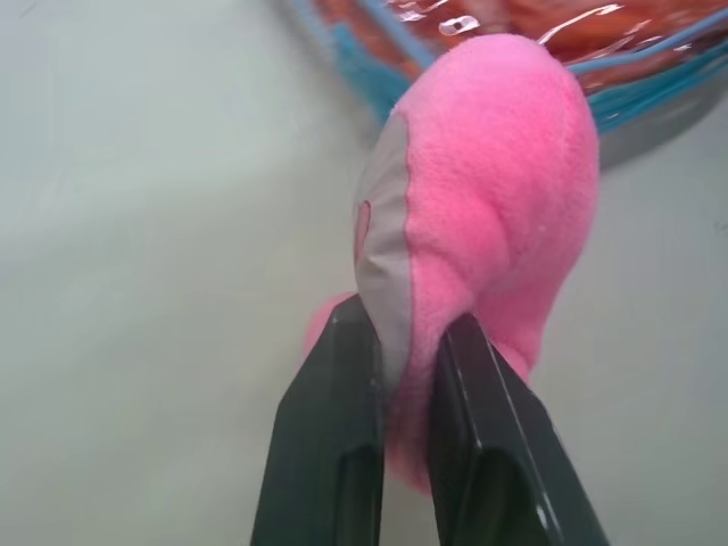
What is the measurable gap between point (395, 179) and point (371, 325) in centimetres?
2.5

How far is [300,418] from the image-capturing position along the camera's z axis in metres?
0.061

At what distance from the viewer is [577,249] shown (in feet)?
0.298

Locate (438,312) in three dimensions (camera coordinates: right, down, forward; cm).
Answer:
(1.1, 0.6, 6.8)

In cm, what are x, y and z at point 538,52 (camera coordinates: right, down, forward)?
(3.2, -4.1, 8.2)

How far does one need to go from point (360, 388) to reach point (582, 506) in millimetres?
31

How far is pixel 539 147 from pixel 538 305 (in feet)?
0.130

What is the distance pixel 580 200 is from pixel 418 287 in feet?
0.129

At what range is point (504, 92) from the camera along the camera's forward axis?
0.076m

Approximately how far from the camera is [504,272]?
0.078m

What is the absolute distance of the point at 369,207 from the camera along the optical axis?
3.11 inches

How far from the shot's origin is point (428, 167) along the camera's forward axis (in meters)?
0.071

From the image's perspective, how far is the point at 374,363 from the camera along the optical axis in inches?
2.49

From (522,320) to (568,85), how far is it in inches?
1.93

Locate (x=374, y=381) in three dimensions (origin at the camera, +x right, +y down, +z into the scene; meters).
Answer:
(0.001, 0.015, 0.061)

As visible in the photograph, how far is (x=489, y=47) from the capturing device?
3.20 inches

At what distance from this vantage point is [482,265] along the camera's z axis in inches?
2.85

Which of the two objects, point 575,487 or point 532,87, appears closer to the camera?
point 575,487

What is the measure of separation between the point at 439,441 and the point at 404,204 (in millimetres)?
37
